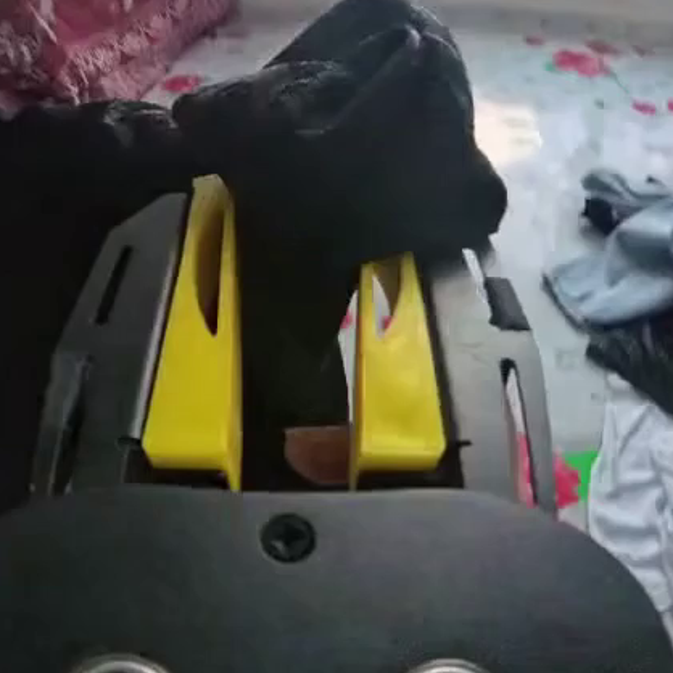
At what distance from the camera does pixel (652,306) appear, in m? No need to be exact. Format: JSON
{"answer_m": 0.79}

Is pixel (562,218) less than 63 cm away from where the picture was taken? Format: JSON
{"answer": false}

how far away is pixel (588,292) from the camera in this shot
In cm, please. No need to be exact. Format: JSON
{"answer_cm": 88}

